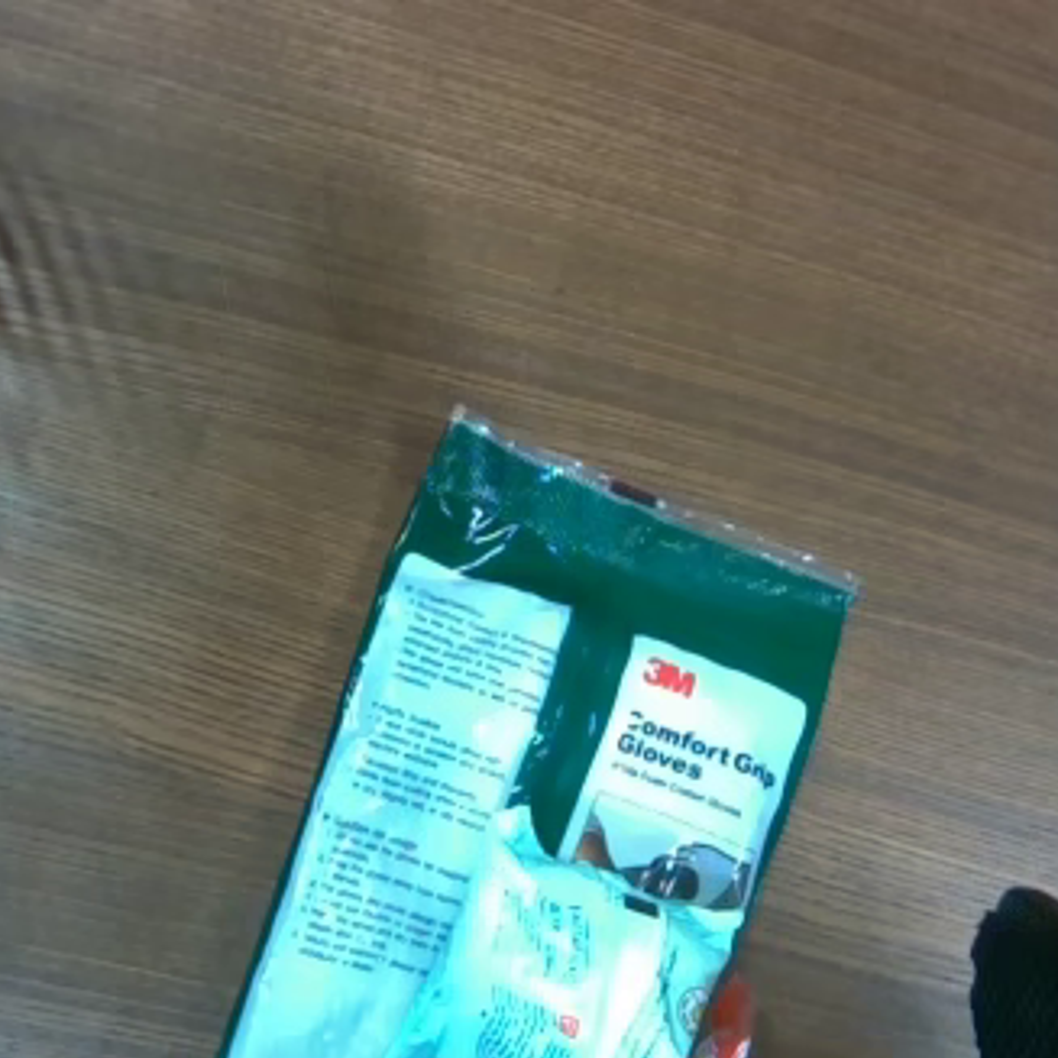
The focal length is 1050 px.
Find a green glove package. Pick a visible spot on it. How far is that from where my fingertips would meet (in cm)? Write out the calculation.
Where the fingertips would meet: at (420, 956), depth ≈ 9.5 cm
Green glove package: at (596, 651), depth ≈ 30.3 cm
Forward = object depth - fingertip depth = 30.3 - 9.5 = 20.8 cm
Right of the fingertips ≈ 4.9 cm
Down from the fingertips ≈ -1.4 cm
Distance = √(forward² + right² + down²) = √(20.8² + 4.9² + (-1.4)²) = 21.4 cm
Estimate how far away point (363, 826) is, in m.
0.288
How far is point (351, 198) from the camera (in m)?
0.328
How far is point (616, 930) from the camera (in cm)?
26.3
